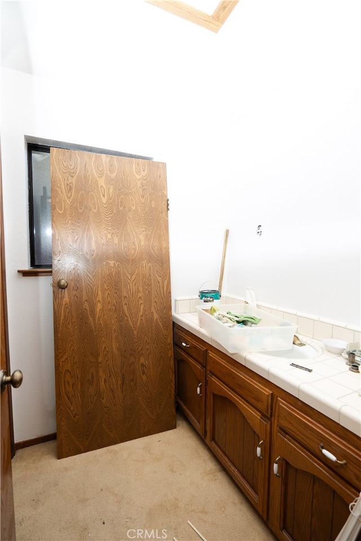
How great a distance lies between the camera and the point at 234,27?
4.63 ft

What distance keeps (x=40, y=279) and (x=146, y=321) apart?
0.79m

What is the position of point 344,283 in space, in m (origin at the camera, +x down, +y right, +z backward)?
(0.07, 0.88, -1.40)

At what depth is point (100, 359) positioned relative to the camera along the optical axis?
5.88 ft

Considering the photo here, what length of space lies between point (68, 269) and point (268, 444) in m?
1.48

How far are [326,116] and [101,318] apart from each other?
1.83m

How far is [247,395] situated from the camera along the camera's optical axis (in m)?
1.28

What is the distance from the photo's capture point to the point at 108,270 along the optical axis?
181 centimetres

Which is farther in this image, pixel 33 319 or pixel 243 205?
pixel 243 205

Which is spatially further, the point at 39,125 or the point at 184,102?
the point at 184,102

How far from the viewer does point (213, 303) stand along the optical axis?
84.0 inches

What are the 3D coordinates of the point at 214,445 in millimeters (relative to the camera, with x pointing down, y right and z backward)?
(1091, 212, -1627)

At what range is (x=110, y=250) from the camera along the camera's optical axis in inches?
71.4

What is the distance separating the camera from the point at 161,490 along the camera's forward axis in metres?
1.47

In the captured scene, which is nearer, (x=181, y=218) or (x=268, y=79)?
(x=268, y=79)

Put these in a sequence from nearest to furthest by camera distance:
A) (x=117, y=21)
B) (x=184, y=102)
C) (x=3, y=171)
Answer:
(x=117, y=21)
(x=3, y=171)
(x=184, y=102)

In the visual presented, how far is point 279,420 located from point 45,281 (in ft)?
5.39

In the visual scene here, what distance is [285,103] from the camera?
1706mm

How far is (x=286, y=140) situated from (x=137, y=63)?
108cm

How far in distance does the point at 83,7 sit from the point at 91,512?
2572mm

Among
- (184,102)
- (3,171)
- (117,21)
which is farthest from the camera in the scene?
(184,102)

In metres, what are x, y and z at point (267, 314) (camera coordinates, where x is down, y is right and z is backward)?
(0.28, 0.55, -1.66)

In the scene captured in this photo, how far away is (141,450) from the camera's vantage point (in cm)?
177
